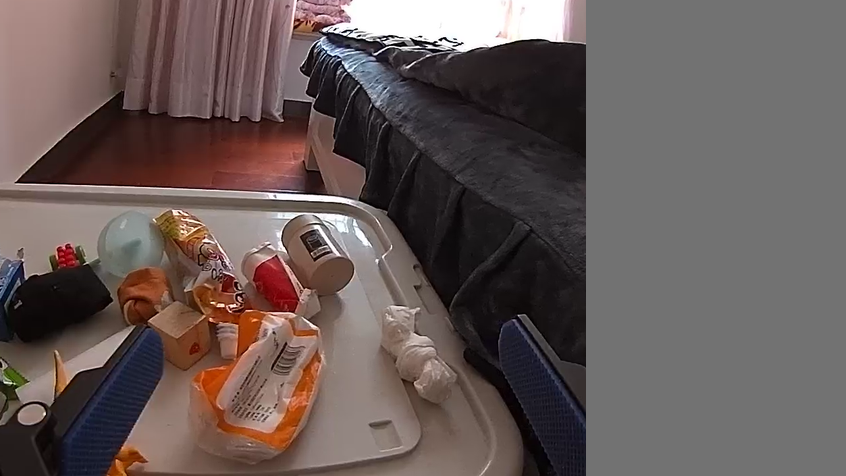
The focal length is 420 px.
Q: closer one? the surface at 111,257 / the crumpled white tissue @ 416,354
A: The surface at 111,257 and the crumpled white tissue @ 416,354 differ in depth, and the closer of them is the crumpled white tissue @ 416,354.
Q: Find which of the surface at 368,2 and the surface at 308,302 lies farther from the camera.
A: Between the surface at 368,2 and the surface at 308,302, the object deeper in the scene is the surface at 368,2.
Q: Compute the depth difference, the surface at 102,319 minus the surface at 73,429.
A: The depth offset of the surface at 102,319 relative to the surface at 73,429 is 10.5 inches.
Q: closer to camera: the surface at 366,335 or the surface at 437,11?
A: Depth-wise, of the surface at 366,335 and the surface at 437,11, the nearer is the surface at 366,335.
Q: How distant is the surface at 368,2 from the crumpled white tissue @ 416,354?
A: Straight-line distance, the crumpled white tissue @ 416,354 to the surface at 368,2: 88.4 inches.
